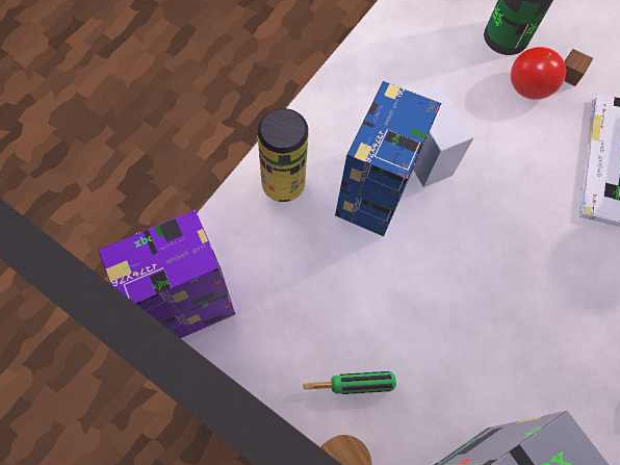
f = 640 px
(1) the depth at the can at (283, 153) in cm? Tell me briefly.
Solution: It's about 65.0 cm away.
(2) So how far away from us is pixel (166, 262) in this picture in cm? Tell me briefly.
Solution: 55.4 cm from the camera.
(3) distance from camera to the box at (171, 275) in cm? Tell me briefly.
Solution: I'd say 55.0 cm.
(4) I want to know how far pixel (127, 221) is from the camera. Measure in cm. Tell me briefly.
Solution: 163.4 cm from the camera.
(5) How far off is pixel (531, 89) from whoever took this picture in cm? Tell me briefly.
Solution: The camera is 79.6 cm from pixel (531, 89).
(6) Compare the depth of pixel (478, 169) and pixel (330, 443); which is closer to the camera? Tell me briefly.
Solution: Looks like pixel (330, 443).
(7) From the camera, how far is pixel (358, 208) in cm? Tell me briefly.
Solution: About 72.0 cm from the camera.
